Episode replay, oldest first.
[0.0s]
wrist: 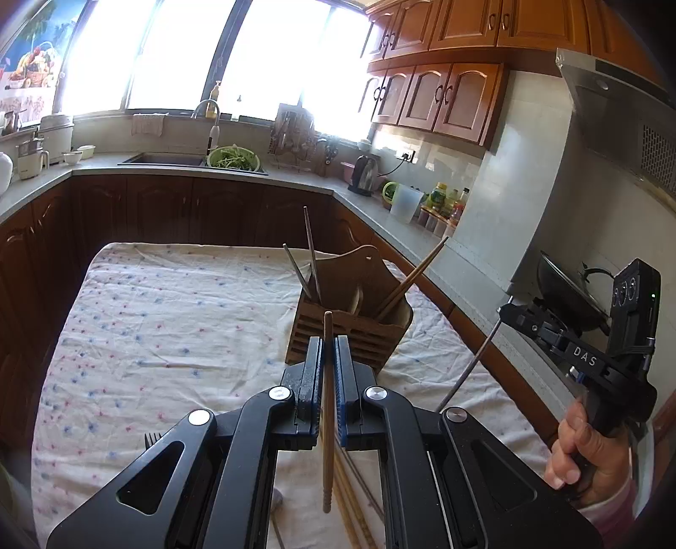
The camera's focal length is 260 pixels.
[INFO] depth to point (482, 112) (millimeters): 757
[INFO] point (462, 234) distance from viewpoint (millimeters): 974
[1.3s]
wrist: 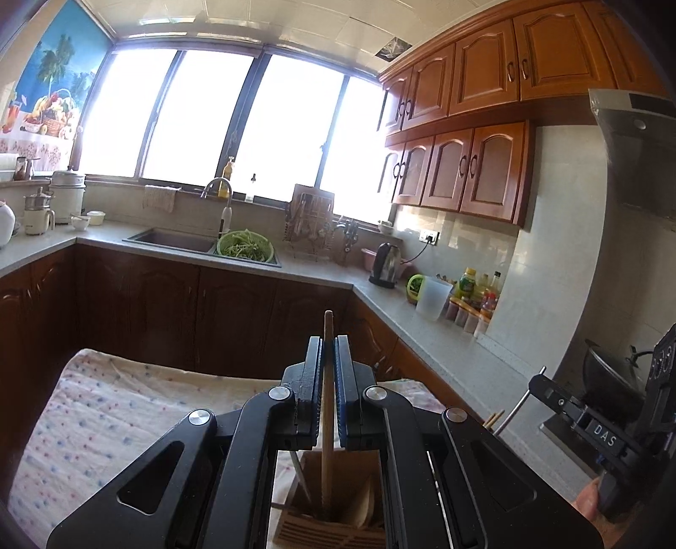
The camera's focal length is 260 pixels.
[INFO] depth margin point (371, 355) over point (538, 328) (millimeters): 369
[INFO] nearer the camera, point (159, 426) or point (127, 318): point (159, 426)
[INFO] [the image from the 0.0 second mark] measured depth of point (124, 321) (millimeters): 319
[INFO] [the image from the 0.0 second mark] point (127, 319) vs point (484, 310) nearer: point (127, 319)
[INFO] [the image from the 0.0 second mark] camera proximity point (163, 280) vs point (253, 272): point (163, 280)
